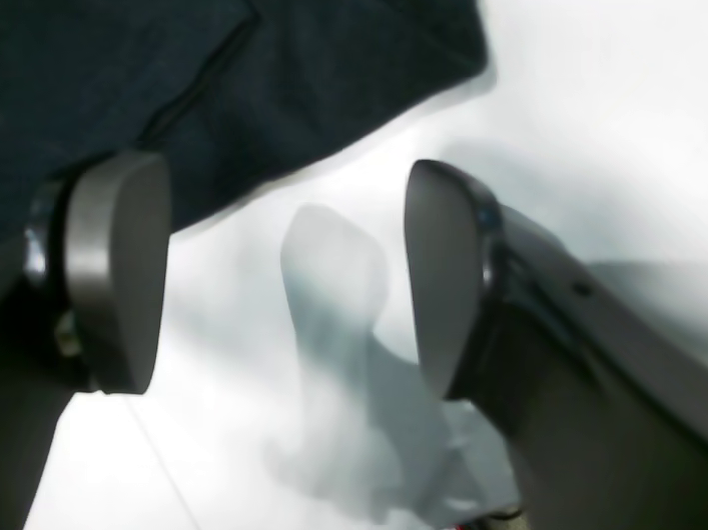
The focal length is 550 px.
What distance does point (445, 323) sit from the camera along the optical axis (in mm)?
98

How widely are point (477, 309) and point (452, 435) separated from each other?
0.323 feet

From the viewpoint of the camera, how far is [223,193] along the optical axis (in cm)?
17.1

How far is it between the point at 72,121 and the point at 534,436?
17.0 centimetres

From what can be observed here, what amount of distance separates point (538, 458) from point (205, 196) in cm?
12.6

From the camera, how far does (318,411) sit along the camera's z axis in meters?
0.18

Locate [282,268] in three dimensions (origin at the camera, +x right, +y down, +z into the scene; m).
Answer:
(-0.023, 0.001, 0.175)

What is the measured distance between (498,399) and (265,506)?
129 mm

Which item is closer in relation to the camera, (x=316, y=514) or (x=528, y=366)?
(x=528, y=366)

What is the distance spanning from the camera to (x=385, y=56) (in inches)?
6.08

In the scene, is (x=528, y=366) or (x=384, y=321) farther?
(x=384, y=321)

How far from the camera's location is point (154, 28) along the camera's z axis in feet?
0.54

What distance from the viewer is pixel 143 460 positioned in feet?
0.65

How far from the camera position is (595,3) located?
0.15 meters

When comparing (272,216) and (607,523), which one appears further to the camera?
(272,216)

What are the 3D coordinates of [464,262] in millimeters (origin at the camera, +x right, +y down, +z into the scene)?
(17, -1, 91)

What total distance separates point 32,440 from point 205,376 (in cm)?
11.0

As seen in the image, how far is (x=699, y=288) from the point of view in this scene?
15.3 cm

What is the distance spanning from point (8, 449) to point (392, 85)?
12.8 cm

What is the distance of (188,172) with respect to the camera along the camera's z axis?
0.17m

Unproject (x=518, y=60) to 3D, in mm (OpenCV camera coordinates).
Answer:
(43, -55, 151)
